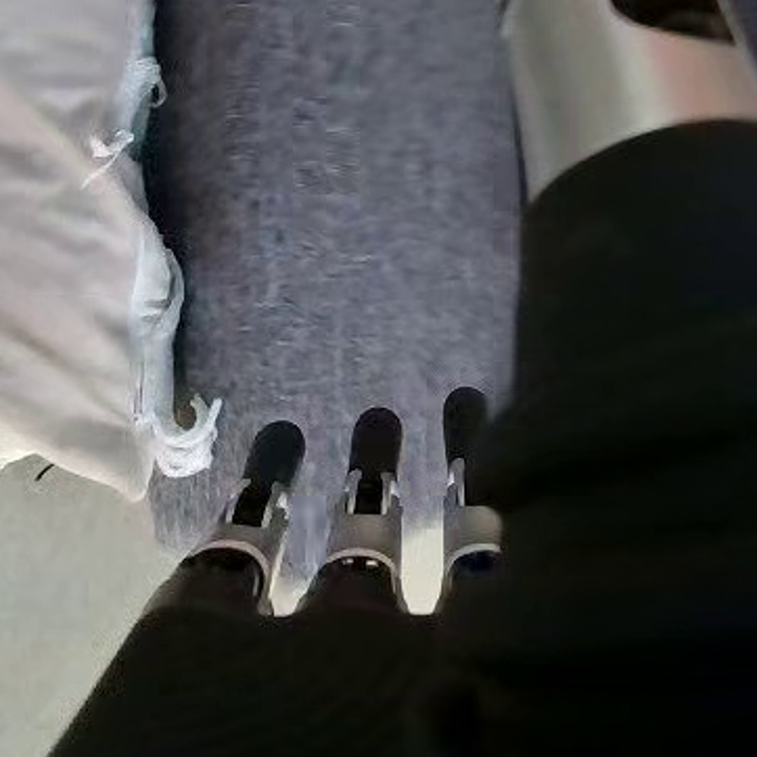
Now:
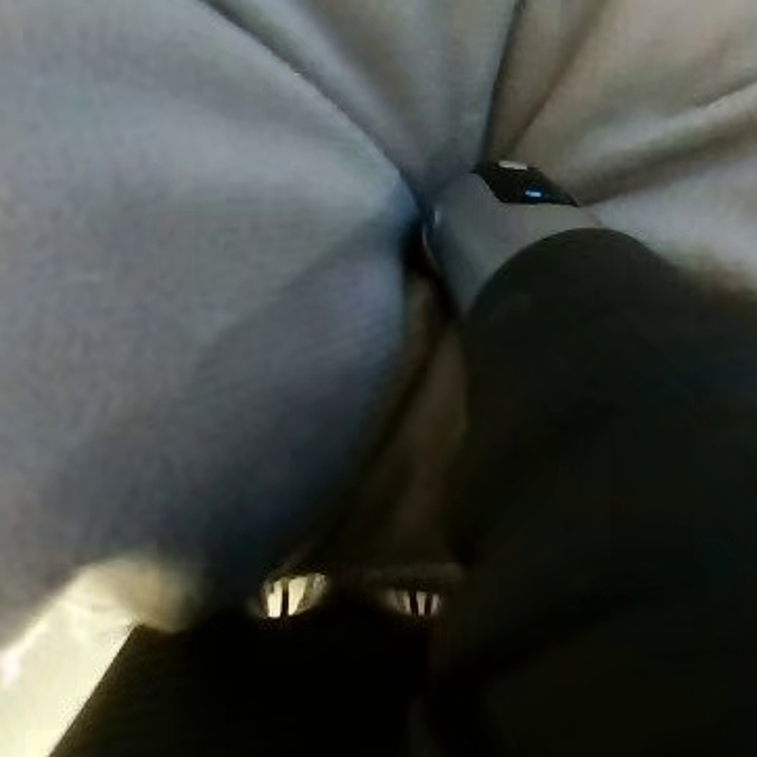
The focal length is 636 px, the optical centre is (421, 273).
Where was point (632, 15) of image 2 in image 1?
out of view
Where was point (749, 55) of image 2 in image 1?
out of view
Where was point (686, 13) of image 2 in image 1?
out of view
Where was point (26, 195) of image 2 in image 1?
out of view
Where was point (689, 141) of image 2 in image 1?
out of view
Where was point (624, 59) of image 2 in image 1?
out of view
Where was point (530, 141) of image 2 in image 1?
out of view
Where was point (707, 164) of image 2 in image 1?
out of view
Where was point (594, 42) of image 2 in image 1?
out of view
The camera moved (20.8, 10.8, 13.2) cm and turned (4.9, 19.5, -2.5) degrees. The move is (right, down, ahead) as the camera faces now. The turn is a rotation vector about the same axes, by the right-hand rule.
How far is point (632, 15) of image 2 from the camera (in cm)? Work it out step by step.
In image 1: out of view, so can't triangulate
Depth by eye ≈ 9.9 cm
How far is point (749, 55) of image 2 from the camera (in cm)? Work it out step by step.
In image 1: out of view, so can't triangulate
Depth by eye ≈ 10.2 cm
